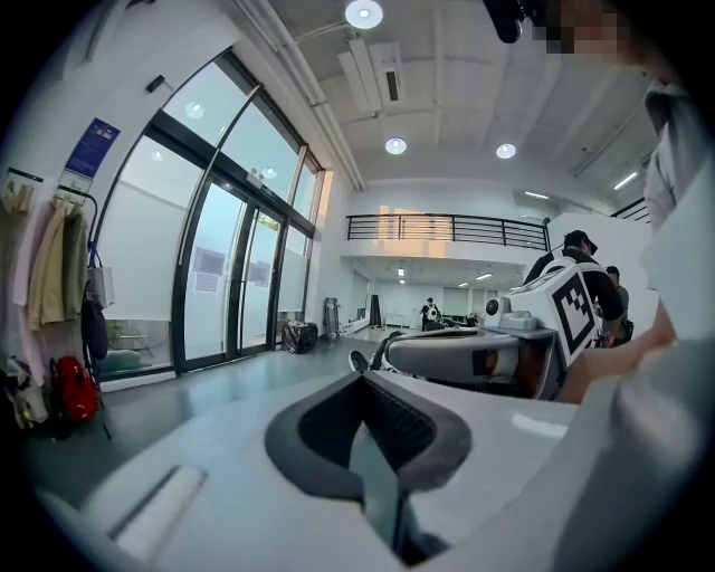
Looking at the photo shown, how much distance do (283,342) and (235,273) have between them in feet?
4.859

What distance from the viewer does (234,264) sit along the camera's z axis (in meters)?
1.900

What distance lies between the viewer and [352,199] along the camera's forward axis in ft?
15.918

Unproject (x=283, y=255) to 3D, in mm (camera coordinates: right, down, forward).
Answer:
(-1386, -596, 2774)

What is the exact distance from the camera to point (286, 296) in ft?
10.004

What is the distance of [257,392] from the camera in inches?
54.47

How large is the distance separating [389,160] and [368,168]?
26.87 inches

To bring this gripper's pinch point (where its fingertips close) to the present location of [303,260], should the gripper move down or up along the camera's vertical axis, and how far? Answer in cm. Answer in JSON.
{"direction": "up", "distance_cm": 66.0}

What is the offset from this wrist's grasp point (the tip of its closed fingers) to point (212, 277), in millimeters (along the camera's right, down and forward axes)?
(-1794, -193, 1527)

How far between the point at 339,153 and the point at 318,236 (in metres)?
2.131

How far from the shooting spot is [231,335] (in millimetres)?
1896

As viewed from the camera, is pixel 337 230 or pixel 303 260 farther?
pixel 337 230

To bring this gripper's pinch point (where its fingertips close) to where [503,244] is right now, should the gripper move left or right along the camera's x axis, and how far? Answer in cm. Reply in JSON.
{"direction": "right", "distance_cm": 369.2}

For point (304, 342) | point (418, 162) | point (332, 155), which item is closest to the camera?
point (304, 342)

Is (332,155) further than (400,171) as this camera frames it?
No

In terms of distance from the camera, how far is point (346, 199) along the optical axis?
181.98 inches

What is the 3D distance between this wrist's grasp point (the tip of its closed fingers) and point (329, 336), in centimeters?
393.4

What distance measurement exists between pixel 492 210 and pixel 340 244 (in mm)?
4344

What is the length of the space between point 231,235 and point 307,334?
2.019 meters

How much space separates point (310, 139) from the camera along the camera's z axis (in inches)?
109.95

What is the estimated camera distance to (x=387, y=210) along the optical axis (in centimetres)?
452.8

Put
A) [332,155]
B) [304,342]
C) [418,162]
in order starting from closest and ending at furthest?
[304,342]
[332,155]
[418,162]

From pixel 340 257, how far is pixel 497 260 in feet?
13.564

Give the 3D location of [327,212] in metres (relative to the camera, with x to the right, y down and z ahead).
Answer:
(-0.806, -1.786, 3.709)

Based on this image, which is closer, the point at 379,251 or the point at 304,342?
the point at 304,342

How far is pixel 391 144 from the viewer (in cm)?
327.0

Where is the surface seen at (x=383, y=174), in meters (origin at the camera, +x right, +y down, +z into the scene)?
(0.623, -3.375, 4.415)
